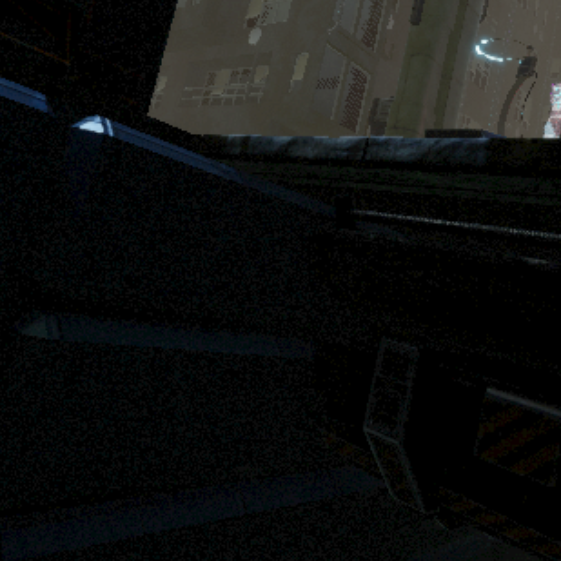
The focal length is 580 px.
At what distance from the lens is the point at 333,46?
17.8 m

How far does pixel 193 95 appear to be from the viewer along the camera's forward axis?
22501 millimetres

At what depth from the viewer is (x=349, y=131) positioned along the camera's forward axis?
1909cm

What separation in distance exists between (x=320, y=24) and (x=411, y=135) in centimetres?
749

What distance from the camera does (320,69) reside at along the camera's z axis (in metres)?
17.5

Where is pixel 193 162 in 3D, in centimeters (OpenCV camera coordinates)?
(-46, -64, 299)

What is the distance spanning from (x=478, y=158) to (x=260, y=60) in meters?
19.5

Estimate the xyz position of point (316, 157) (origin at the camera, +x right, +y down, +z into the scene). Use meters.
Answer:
(0.18, -0.64, 2.84)

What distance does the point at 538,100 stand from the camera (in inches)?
1332

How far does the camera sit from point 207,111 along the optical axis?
68.3 feet

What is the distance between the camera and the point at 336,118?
18.6m

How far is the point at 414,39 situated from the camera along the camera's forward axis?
12.5 m

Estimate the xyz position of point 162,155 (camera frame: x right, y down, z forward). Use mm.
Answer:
(-589, -642, 2822)

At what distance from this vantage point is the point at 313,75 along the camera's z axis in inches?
691

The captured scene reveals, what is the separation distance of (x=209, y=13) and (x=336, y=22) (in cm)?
502
